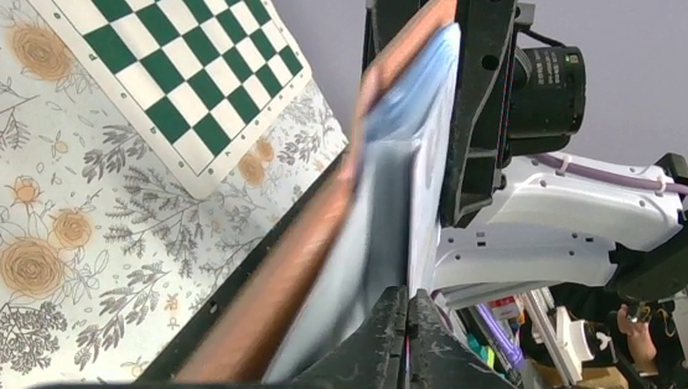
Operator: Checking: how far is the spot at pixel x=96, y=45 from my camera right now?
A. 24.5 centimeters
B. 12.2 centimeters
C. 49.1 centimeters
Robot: C. 49.1 centimeters
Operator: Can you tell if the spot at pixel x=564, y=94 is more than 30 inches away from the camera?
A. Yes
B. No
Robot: B. No
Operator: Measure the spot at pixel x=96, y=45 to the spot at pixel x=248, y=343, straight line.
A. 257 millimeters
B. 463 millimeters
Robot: B. 463 millimeters
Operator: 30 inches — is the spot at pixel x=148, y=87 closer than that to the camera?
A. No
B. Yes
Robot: B. Yes
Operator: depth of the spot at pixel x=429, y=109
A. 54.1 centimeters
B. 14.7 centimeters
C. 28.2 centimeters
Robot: B. 14.7 centimeters
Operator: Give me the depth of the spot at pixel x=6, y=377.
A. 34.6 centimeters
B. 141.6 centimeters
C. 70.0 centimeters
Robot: A. 34.6 centimeters
